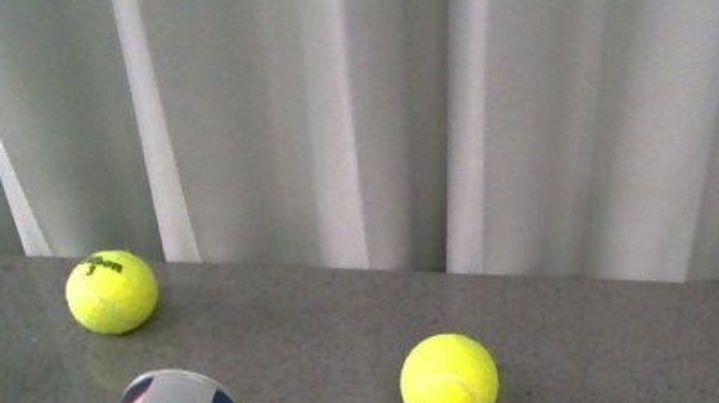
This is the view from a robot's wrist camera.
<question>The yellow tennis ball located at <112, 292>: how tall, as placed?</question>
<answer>Approx. 6.6 centimeters.</answer>
